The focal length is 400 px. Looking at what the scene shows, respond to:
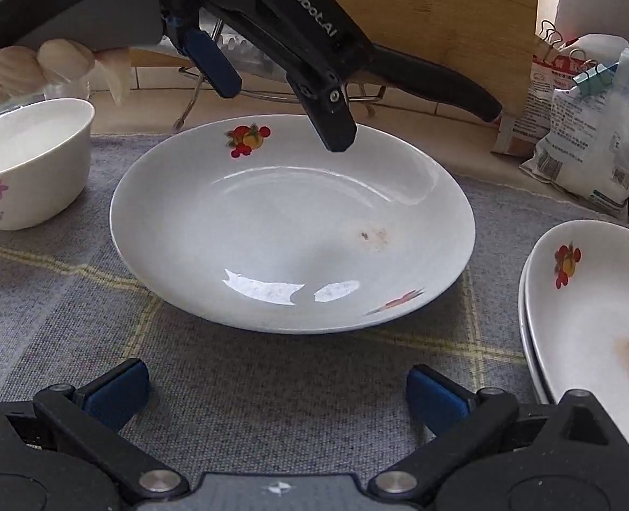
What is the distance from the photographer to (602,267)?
0.19 meters

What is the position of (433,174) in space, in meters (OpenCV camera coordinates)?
(0.070, -0.047, 0.224)

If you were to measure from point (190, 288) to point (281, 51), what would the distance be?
0.346ft

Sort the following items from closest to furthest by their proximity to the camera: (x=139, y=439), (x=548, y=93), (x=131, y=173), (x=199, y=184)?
1. (x=139, y=439)
2. (x=131, y=173)
3. (x=199, y=184)
4. (x=548, y=93)

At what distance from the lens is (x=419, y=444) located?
13.5 cm

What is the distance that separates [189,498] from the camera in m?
0.05

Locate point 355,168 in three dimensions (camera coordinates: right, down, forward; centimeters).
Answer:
(2.7, -5.5, 25.2)

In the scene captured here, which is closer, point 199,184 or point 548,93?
point 199,184

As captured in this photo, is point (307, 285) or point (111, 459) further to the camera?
point (307, 285)

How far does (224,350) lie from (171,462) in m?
0.05

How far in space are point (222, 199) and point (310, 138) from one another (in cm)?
7.6

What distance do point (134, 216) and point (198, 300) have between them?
0.06m

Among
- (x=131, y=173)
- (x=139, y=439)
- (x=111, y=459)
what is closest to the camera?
(x=111, y=459)

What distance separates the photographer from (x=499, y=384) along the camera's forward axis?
154 mm

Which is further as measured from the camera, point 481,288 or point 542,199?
point 542,199

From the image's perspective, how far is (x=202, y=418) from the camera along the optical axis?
13.5cm

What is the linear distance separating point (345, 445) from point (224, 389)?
50 millimetres

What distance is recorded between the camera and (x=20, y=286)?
0.561 ft

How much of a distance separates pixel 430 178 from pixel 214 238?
12.7cm

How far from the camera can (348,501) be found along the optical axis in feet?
0.17

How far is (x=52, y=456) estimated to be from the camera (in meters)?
0.05

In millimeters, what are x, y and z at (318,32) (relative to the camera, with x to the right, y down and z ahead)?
(3, -73, 117)

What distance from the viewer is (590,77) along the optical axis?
0.786 feet
